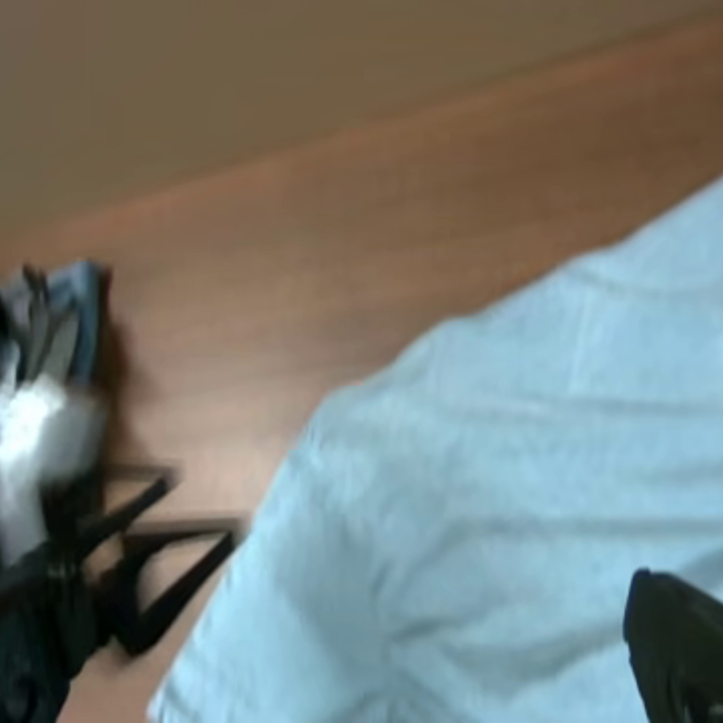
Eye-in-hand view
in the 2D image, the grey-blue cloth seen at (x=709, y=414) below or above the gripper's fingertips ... Above
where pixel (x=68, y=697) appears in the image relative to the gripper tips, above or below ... Below
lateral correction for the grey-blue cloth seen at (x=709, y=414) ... Right
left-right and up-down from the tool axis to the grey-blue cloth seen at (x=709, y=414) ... 0.207m to the right, 0.118m down
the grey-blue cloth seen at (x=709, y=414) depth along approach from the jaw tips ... 0.265m
